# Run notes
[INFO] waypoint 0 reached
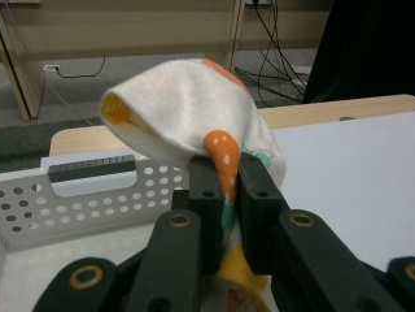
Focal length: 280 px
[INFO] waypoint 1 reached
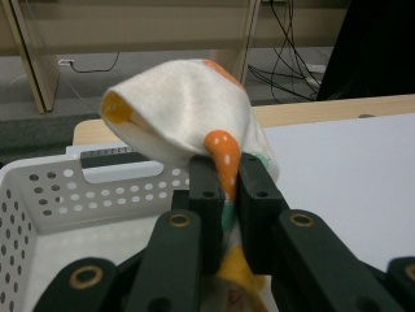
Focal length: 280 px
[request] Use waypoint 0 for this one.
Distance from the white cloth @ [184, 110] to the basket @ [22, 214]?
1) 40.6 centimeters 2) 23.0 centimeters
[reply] 2
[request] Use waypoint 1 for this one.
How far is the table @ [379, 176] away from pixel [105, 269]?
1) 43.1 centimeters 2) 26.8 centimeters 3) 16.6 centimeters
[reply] 1
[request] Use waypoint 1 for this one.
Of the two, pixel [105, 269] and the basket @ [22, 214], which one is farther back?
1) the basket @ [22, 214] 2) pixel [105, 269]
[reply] 1
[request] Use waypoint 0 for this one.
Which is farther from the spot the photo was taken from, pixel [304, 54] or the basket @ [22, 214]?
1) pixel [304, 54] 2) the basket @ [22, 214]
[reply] 1
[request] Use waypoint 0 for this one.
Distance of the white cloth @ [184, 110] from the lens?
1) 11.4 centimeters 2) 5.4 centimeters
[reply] 1
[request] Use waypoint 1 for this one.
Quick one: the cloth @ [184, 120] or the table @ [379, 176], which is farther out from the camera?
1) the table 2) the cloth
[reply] 1
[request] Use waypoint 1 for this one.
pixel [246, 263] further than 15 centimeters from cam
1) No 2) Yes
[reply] 1
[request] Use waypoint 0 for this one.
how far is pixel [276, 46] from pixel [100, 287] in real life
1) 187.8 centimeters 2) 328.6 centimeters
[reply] 1
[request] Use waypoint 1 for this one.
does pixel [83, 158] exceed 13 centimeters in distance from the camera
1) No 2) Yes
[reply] 2
